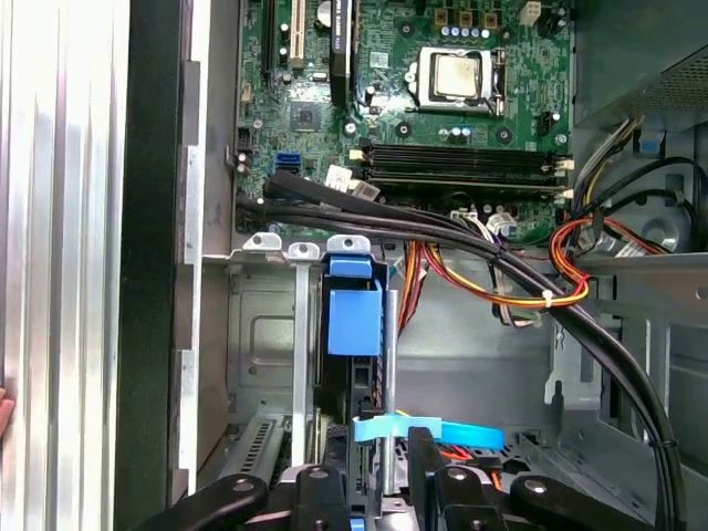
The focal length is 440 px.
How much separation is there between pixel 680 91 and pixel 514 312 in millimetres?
170

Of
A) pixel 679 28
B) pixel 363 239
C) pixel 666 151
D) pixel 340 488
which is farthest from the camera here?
pixel 666 151

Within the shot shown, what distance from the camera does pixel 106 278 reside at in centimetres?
32.4

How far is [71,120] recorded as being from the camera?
324 millimetres

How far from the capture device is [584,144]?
1.100 ft

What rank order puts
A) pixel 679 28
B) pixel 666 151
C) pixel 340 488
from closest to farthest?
1. pixel 340 488
2. pixel 679 28
3. pixel 666 151

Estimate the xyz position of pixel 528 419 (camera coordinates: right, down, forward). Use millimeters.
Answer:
(134, 115, 337)

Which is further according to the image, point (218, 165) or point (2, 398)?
point (2, 398)

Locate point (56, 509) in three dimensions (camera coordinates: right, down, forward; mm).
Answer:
(-221, 177, 322)

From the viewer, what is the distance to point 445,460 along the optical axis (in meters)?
0.120

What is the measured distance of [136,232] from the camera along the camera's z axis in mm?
154

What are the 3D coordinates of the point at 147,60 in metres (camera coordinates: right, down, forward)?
(-0.074, -0.076, 0.155)

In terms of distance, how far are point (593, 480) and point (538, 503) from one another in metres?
0.219

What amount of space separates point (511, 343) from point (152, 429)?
0.877 ft

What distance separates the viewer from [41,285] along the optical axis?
321 millimetres

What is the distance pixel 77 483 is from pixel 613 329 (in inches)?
16.55

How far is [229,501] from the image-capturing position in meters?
0.096

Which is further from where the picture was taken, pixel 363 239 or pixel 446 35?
pixel 446 35

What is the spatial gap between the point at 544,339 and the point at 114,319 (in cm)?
32.8

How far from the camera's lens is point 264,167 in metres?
0.313

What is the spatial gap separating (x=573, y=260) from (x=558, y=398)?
0.097 meters

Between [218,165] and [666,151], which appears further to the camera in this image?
[666,151]

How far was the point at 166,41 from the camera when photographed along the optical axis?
0.156 meters
